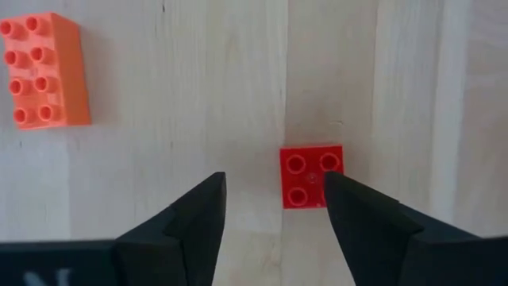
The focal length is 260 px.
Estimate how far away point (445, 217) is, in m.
0.139
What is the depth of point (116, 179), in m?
0.164
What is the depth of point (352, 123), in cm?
14.2
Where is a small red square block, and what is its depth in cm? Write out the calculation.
Location: (305, 161)
Opposite edges: (310, 146), (313, 207)
Span in the image = sqrt((313 - 310)**2 + (207 - 146)**2) = 61 px
Actual span ~ 3.1 cm
Depth = focal length * actual span / span in the image = 260 * 3.1 / 61 = 13.2 cm
